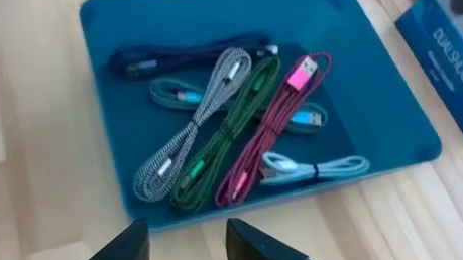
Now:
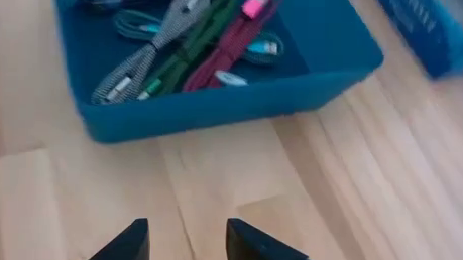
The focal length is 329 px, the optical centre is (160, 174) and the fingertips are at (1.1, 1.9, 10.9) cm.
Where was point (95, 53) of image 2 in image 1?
[131, 127]
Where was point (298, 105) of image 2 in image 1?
[343, 183]
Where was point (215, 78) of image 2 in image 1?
[261, 159]
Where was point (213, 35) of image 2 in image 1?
[256, 108]
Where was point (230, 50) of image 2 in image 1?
[275, 126]
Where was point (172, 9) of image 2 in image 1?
[214, 80]
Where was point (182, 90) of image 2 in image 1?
[227, 174]
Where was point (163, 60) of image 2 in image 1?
[206, 139]
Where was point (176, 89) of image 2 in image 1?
[219, 171]
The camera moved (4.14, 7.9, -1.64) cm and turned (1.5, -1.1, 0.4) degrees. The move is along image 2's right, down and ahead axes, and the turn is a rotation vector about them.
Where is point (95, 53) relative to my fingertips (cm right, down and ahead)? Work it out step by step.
Match in image 1: (131, 127)
Lens distortion: small
Corrected for the turn = (131, 127) rotated by (-1.5, 1.1, -0.4) degrees = (137, 136)
Shift in y = 136 - 53 = 83 px
Pixels from centre = 136 - 174 = -38 px
Depth = (focal length × move down - pixels from centre × move ahead) / shift = (329 × 7.9 - (-38) × (-1.64)) / 83 = (2599.1 - 62.32) / 83 = 2536.78 / 83 = 30.6 cm
Right of the camera = (x - centre x) × depth / focal length = (95 - 160) × 30.6 / 329 = -6.0 cm
Down from the camera = (y - centre y) × depth / focal length = (53 - 174) × 30.6 / 329 = -11.3 cm
Offset = (right, down, depth) - fingertips = (-6.0, -11.3, 30.6) - (1.1, 1.9, 10.9) = (-7.1, -13.2, 19.7) cm
Between the fingers? no
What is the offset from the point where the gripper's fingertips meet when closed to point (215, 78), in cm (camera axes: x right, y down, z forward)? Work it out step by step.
Match in image 1: (261, 159)
Lens distortion: small
Corrected for the turn = (261, 159) rotated by (-1.5, 1.1, -0.4) degrees = (268, 167)
Shift in y = 167 - 78 = 89 px
Pixels from centre = 167 - 174 = -7 px
Depth = (focal length × move down - pixels from centre × move ahead) / shift = (329 × 7.9 - (-7) × (-1.64)) / 89 = (2599.1 - 11.48) / 89 = 2587.62 / 89 = 29.1 cm
Right of the camera = (x - centre x) × depth / focal length = (215 - 160) × 29.1 / 329 = 4.9 cm
Down from the camera = (y - centre y) × depth / focal length = (78 - 174) × 29.1 / 329 = -8.5 cm
Offset = (right, down, depth) - fingertips = (4.9, -8.5, 29.1) - (1.1, 1.9, 10.9) = (3.8, -10.4, 18.2) cm
Between the fingers? no
